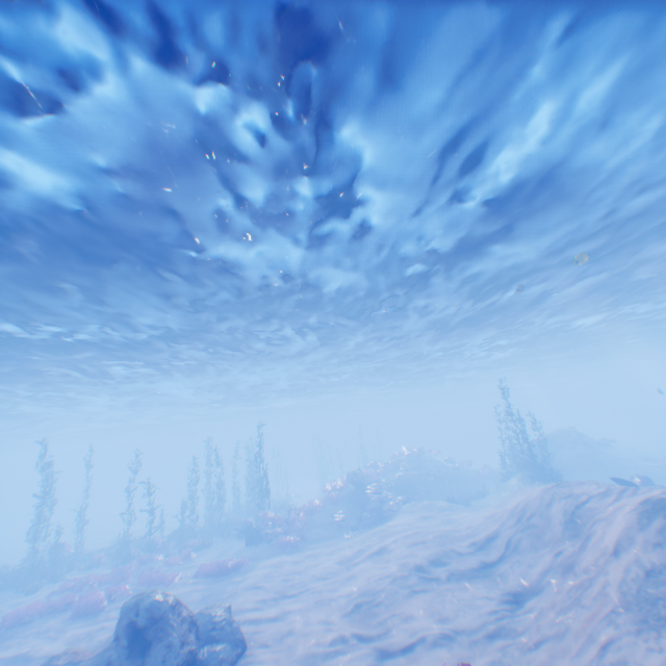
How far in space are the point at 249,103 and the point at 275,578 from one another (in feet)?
60.6

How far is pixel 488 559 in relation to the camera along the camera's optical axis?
12242 mm

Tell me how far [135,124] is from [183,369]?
21.3m

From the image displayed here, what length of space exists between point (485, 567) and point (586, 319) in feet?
77.7

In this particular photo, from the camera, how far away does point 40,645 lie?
1247 cm

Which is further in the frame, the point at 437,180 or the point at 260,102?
the point at 437,180

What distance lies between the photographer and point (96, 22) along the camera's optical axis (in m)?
5.58

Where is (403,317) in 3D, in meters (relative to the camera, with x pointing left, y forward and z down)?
(-4.46, 21.12, -0.96)

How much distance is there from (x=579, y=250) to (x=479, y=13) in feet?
42.7

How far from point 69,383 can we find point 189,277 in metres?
19.5

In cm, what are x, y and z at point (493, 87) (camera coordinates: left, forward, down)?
(-365, 755, -556)

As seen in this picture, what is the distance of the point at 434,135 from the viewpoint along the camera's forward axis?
28.1 feet

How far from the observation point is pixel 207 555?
71.8 ft

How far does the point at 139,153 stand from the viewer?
26.1ft

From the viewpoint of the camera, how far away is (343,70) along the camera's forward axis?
22.3 ft

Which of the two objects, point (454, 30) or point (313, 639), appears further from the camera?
point (313, 639)

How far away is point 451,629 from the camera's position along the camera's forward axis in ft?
29.9

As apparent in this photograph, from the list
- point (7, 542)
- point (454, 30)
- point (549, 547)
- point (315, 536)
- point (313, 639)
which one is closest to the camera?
point (454, 30)

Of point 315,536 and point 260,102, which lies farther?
point 315,536

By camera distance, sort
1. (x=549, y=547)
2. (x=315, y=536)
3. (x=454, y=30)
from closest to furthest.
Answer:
(x=454, y=30), (x=549, y=547), (x=315, y=536)

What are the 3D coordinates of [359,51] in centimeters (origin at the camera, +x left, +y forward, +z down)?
(-52, 650, -550)

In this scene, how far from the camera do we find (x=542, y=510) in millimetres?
12250

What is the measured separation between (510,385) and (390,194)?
66.4 metres
